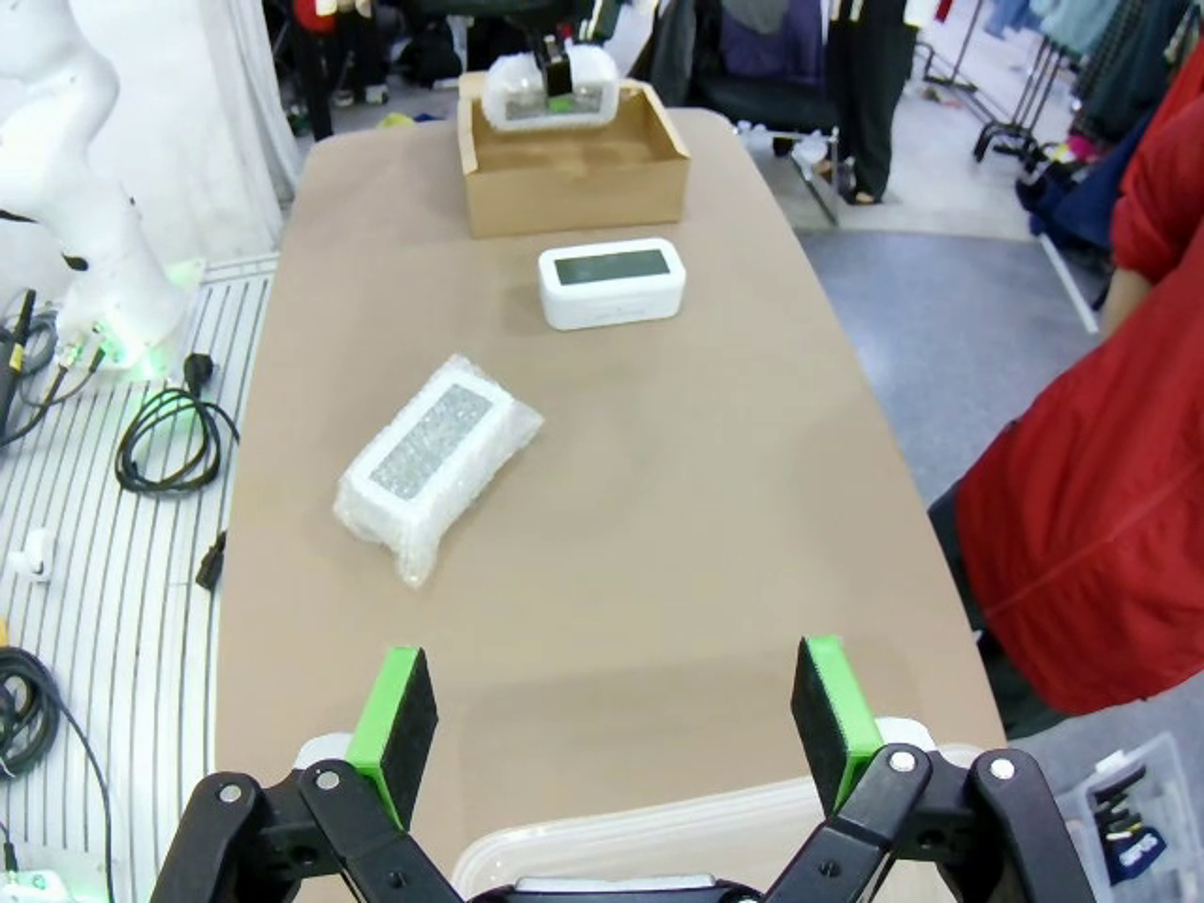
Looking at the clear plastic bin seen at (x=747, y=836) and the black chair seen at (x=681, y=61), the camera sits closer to the clear plastic bin.
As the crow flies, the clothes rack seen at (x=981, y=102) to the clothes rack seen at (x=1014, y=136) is 47.8 centimetres.
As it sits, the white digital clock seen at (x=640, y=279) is 4.6 centimetres tall.
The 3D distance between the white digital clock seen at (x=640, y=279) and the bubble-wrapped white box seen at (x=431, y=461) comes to 27.1 centimetres.
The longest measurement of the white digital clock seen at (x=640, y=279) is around 13.8 centimetres.
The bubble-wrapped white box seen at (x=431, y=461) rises 5.7 centimetres from the work surface.
